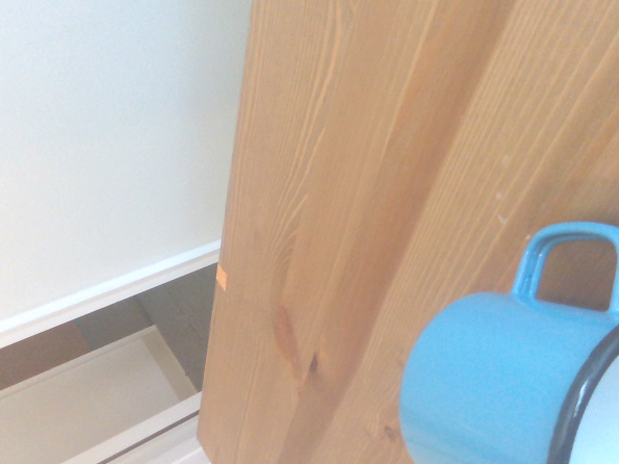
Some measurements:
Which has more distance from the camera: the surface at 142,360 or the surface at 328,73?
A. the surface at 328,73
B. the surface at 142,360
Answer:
B.
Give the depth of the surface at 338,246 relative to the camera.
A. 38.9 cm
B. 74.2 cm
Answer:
A.
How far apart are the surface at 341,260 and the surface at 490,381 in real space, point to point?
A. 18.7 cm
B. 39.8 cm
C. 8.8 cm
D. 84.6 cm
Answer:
A.
